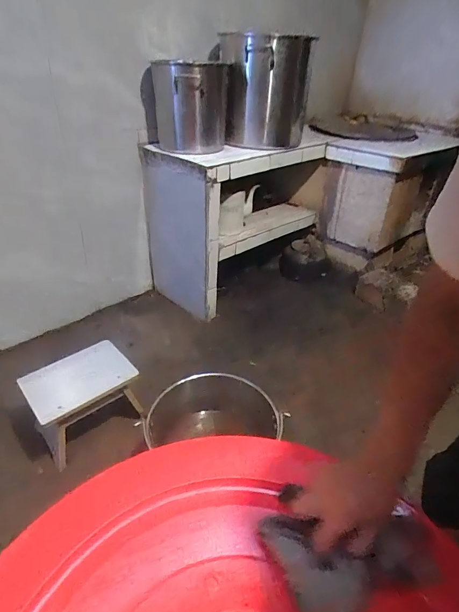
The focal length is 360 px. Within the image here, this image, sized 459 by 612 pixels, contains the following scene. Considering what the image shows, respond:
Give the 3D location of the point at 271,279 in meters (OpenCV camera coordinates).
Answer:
(0.240, -0.150, 2.088)

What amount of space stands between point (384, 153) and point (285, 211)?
576mm

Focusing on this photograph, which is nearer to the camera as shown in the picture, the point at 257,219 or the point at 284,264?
the point at 257,219

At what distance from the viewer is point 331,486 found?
470 mm

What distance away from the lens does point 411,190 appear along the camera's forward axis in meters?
1.853

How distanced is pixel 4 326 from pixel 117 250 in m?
0.603

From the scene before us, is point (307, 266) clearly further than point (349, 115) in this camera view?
No

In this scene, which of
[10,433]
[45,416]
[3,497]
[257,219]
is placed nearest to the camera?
[45,416]

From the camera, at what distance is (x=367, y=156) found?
1.893 metres

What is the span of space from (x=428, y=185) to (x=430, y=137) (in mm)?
374

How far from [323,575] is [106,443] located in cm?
102.3

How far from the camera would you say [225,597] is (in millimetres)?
421

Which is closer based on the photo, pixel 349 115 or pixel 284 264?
pixel 284 264

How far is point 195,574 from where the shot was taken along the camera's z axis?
1.435ft

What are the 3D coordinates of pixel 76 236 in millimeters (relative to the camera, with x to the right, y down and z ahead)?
(-688, -311, 1630)

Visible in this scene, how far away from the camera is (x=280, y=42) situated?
1566mm

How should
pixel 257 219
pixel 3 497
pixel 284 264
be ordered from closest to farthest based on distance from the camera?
pixel 3 497 < pixel 257 219 < pixel 284 264

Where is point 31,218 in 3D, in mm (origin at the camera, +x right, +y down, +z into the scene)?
(-785, -347, 1440)

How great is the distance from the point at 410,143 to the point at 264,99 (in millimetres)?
898

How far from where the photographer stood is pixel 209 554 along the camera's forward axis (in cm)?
45.5

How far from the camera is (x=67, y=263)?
1660 millimetres

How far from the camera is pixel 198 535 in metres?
0.470

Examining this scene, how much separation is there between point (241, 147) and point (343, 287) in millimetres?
990
